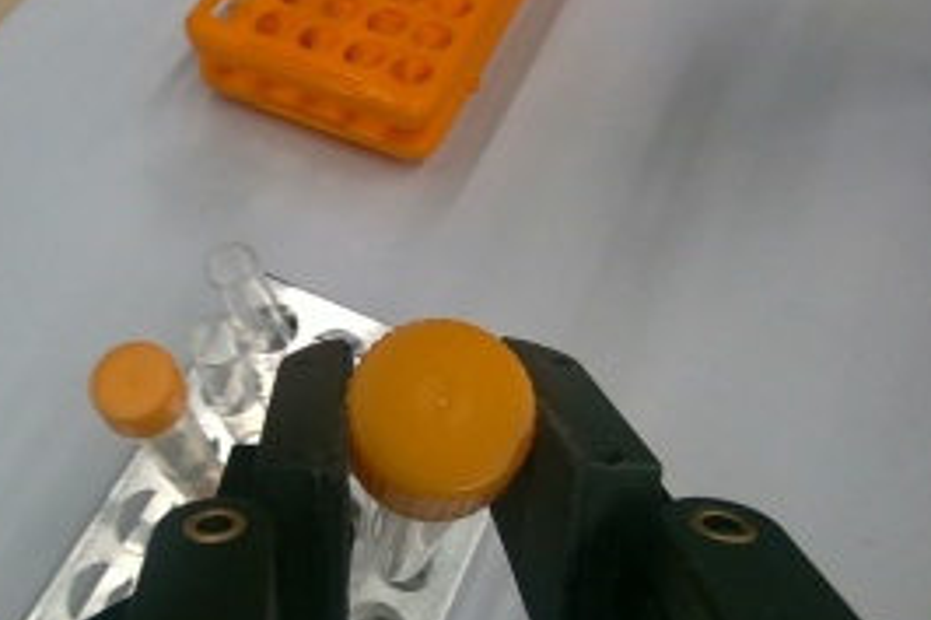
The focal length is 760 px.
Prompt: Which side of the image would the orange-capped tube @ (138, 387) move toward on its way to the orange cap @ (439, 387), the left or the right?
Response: Right

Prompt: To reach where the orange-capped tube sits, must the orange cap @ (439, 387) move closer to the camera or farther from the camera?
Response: Farther

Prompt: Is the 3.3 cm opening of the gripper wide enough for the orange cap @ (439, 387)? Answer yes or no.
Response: Yes

